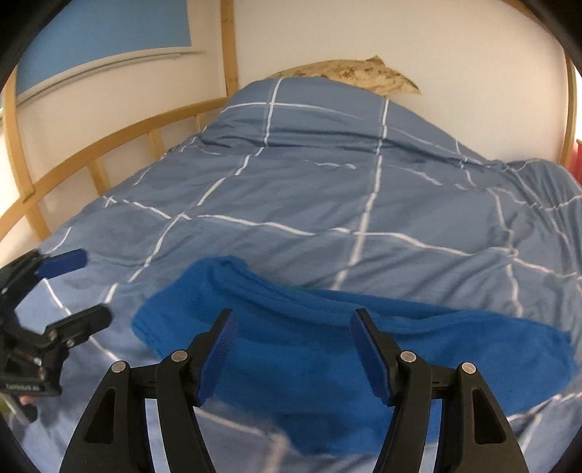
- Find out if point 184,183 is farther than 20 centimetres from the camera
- yes
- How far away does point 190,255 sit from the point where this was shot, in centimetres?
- 32.8 centimetres
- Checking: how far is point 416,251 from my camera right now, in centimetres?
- 29.6 centimetres
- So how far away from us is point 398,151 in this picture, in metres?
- 0.570 metres
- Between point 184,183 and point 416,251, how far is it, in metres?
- 0.497 metres
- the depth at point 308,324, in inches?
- 8.2 inches
